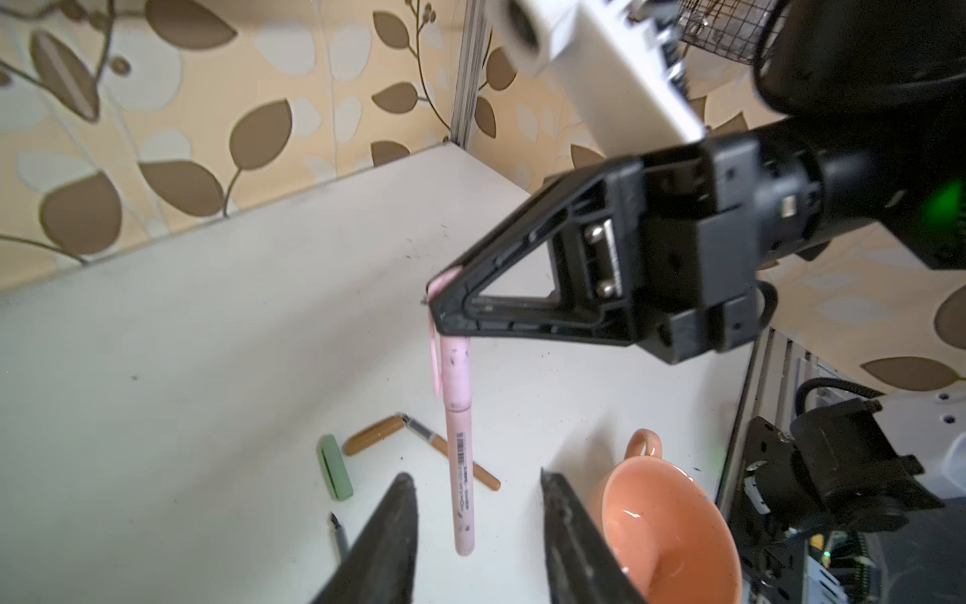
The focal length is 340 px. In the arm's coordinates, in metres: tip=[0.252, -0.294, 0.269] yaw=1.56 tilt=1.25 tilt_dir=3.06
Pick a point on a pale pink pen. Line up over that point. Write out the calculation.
Pale pink pen: pixel (451, 376)
Going straight down, the gripper lands at: (415, 602)
Error right in the image ≈ -0.009 m (as if seen from straight overhead; perspective puts the point's pixel right of the landing spot)
Error up in the image ≈ 0.049 m
Image right, in the arm's axes = (cos(yaw), sin(yaw)) = (cos(1.56), sin(1.56)) = (0.011, 1.000)
Image up, in the arm's axes = (-sin(yaw), cos(yaw)) = (-1.000, 0.011)
Move = error right × image right + error up × image up = -0.009 × (0.011, 1.000) + 0.049 × (-1.000, 0.011) = (-0.049, -0.008) m
Goal = tip + move = (0.252, -0.294) + (-0.049, -0.008) = (0.203, -0.302) m
Length of the move = √((-0.049)² + (-0.008)²) = 0.050 m
Already lined up (within 0.02 m)? 0.050 ≥ 0.02, so no
